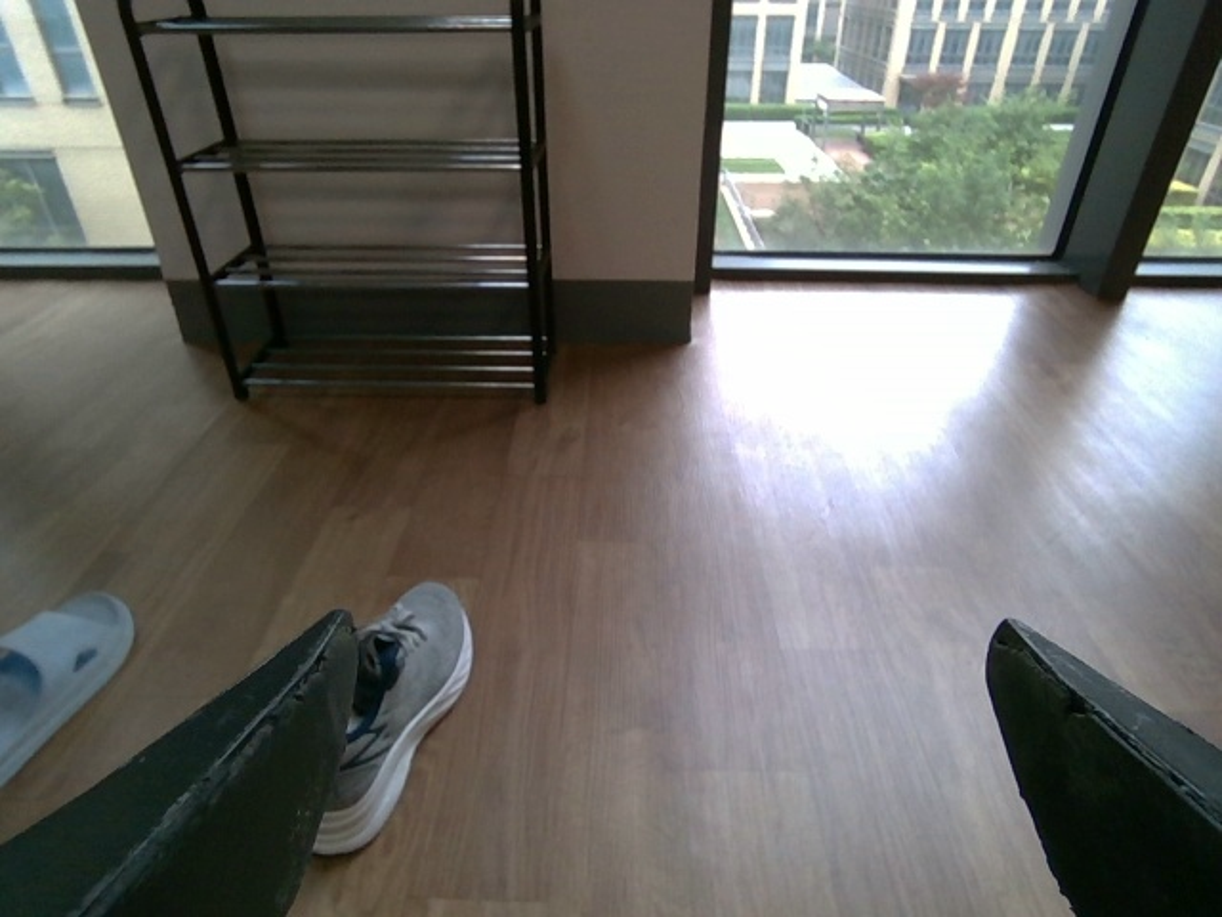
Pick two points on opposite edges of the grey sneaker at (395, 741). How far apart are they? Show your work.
True span ≈ 22.0 cm
Opposite edges: (376, 834), (428, 583)
Span in the image = √((428 - 376)² + (834 - 583)²) = 256 px
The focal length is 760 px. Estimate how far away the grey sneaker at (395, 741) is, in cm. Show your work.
Depth = focal length × true span / span in the image = 760 × 22.0 / 256 = 65.3 cm
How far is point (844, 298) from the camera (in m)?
1.547
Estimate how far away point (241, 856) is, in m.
0.073
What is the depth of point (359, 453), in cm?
105.2
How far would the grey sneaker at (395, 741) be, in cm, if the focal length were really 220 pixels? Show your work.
Depth = focal length × true span / span in the image = 220 × 22.0 / 256 = 18.9 cm
